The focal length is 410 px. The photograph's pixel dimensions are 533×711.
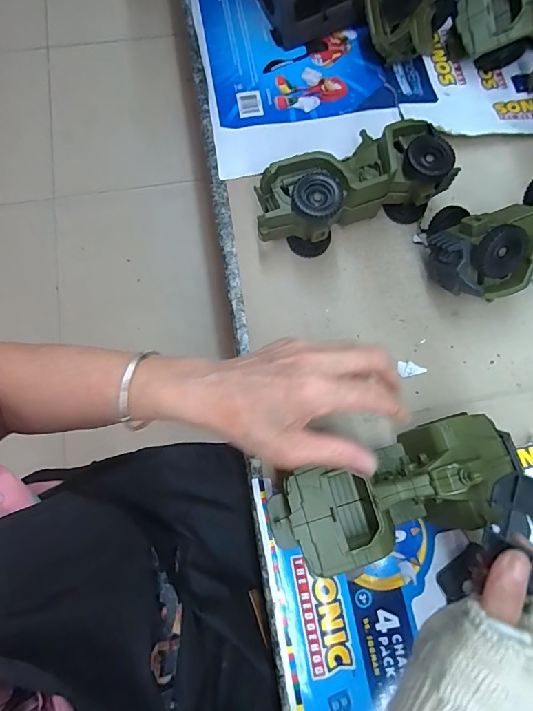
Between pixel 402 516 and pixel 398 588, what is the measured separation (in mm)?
63

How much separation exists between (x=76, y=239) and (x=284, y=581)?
122.5cm

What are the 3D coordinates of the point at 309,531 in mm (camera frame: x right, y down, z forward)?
(31, 124, 293)

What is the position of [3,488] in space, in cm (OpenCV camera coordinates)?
(-18.0, 9.1, 28.8)

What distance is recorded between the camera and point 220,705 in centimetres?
41.7

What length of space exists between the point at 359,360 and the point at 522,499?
13.1 cm

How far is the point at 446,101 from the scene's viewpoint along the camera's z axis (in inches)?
18.70

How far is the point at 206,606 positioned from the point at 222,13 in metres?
0.690

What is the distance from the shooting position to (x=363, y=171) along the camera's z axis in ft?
1.303

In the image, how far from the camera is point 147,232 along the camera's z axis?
4.161ft

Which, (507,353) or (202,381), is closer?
(202,381)

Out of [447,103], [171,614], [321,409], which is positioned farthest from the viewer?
[447,103]

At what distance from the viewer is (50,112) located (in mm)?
1512

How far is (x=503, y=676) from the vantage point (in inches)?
8.70

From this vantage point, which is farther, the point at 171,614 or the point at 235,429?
the point at 171,614

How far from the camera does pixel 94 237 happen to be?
126.3 centimetres

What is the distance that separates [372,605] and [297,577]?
0.214 ft

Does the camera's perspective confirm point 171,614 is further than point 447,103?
No

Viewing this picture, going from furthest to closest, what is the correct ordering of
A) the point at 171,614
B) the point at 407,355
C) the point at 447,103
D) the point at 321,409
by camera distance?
the point at 447,103 > the point at 407,355 > the point at 171,614 > the point at 321,409

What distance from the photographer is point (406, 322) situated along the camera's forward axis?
0.410 meters

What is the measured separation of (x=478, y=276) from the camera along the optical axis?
0.362 meters

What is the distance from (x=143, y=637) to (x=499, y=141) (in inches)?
22.41

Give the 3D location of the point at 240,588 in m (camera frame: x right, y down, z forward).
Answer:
(-0.028, 0.252, 0.451)
